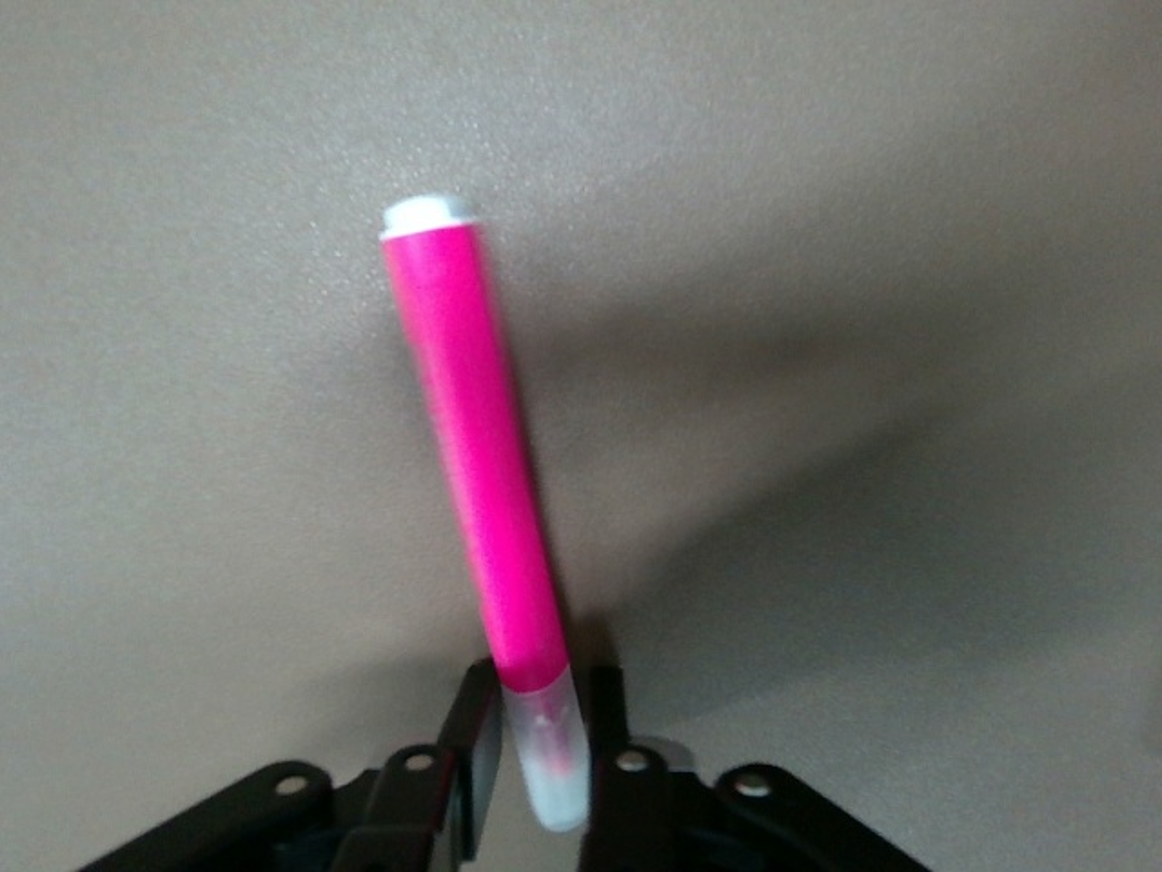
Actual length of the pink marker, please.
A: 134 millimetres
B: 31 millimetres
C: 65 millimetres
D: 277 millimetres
A
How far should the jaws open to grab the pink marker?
15 millimetres
